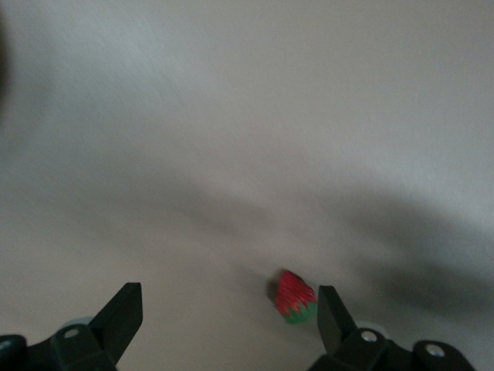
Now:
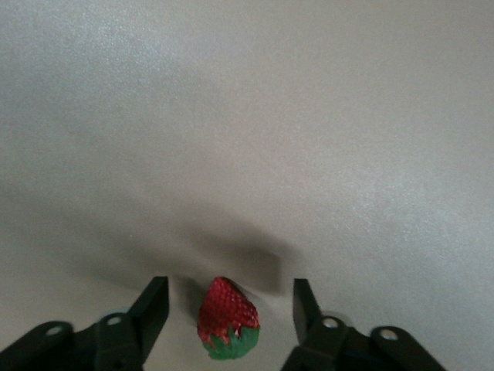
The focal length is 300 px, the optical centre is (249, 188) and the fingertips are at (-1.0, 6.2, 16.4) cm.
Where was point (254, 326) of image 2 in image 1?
[314, 301]
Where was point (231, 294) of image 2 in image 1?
[296, 281]
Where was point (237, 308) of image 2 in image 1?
[302, 290]
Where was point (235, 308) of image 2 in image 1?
[301, 290]
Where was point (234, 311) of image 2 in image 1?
[300, 291]
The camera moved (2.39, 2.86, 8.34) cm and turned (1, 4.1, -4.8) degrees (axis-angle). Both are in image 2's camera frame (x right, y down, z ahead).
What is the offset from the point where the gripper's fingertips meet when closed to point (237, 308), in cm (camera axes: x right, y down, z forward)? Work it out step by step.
Match in image 1: (302, 290)
Lens distortion: small
Corrected for the turn = (302, 290) rotated by (-1, -4.1, 4.8) degrees = (272, 298)
Disparity in x = 272 − 237 = 35 px
Pixels from centre = 272 − 249 = 23 px
Depth = (focal length × move right − pixels from centre × move ahead) ÷ disparity = (300 × 2.39 − 23 × 8.34) ÷ 35 = (717 − 191.82) ÷ 35 = 525.18 ÷ 35 = 15.0 cm
Right of the camera = (x − centre x) × depth ÷ focal length = (237 − 249) × 15.0 ÷ 300 = -0.6 cm
Down from the camera = (y − centre y) × depth ÷ focal length = (308 − 188) × 15.0 ÷ 300 = 6.0 cm
Offset = (right, down, depth) − fingertips = (-0.6, 6.0, 15.0) − (-1.0, 6.2, 16.4) = (0.4, -0.2, -1.4) cm
Between the fingers? yes
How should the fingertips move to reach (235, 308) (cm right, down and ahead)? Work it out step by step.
Match in image 1: (301, 290)
Lens distortion: small
Corrected for the turn = (301, 290) rotated by (-1, -4.1, 4.8) degrees = (271, 298)
Disparity in x = 271 − 235 = 36 px
Pixels from centre = 271 − 249 = 22 px
Depth = (focal length × move right − pixels from centre × move ahead) ÷ disparity = (300 × 2.39 − 22 × 8.34) ÷ 36 = (717 − 183.48) ÷ 36 = 533.52 ÷ 36 = 14.8 cm
Right of the camera = (x − centre x) × depth ÷ focal length = (235 − 249) × 14.8 ÷ 300 = -0.7 cm
Down from the camera = (y − centre y) × depth ÷ focal length = (308 − 188) × 14.8 ÷ 300 = 5.9 cm
Offset = (right, down, depth) − fingertips = (-0.7, 5.9, 14.8) − (-1.0, 6.2, 16.4) = (0.3, -0.3, -1.6) cm
Between the fingers? yes
